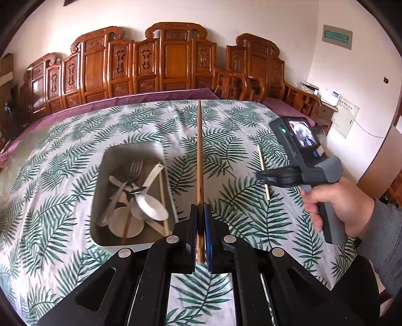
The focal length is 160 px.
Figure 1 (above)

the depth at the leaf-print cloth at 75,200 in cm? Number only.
23.1

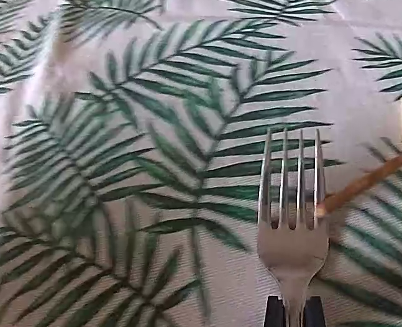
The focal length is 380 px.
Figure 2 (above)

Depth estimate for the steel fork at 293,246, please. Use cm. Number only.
13.4

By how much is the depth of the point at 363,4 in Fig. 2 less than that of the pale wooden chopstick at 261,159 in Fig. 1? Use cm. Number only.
13.5

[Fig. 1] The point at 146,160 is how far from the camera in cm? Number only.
31.9

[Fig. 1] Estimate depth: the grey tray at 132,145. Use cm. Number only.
29.3

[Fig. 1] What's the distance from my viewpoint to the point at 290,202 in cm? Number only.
28.3

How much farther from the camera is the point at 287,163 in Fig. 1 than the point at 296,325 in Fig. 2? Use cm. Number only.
27.0

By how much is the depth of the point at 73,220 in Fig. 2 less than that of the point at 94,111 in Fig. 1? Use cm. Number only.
37.0

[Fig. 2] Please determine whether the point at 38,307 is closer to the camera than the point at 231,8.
yes

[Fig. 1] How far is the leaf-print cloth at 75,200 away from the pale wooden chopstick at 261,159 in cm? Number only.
44.0

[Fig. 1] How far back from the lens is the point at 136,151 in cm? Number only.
30.4

